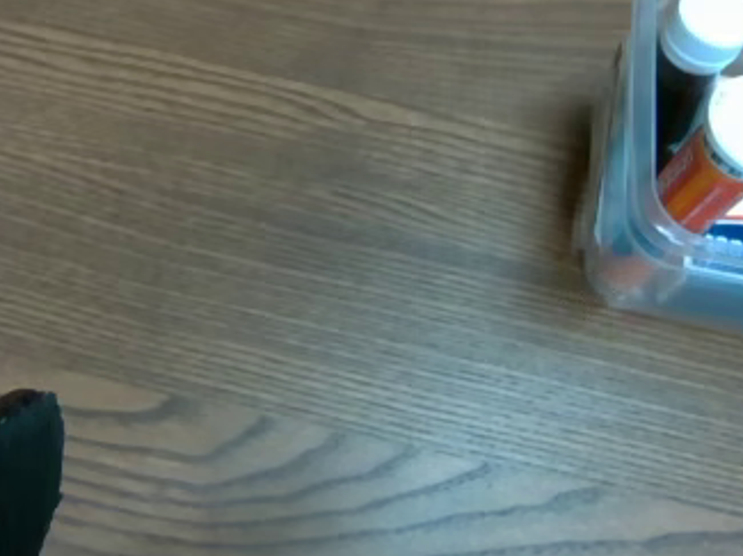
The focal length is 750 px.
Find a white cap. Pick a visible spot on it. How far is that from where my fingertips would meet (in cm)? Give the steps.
Where the fingertips would meet: at (407, 434), depth: about 9.5 cm
White cap: at (709, 30), depth: about 27.3 cm
Forward = object depth - fingertip depth = 27.3 - 9.5 = 17.8 cm
Right of the fingertips: about 11.0 cm
Down from the fingertips: about -8.5 cm
Straight-line distance = sqrt(forward^2 + right^2 + down^2) = sqrt(17.8^2 + 11.0^2 + (-8.5)^2) = 22.6 cm
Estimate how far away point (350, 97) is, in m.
0.379
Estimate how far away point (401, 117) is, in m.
0.377
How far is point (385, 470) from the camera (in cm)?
30.3
